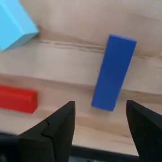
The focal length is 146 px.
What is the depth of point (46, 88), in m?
0.175
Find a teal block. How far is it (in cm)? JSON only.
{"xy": [0, 22], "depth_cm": 12.1}
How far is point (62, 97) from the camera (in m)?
0.177
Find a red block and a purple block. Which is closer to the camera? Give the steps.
Red block: pixel (5, 97), depth: about 17.1 cm
Purple block: pixel (114, 72), depth: about 14.8 cm
Compare the depths: 14.8 < 17.1
Answer: purple block
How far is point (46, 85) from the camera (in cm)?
17.3
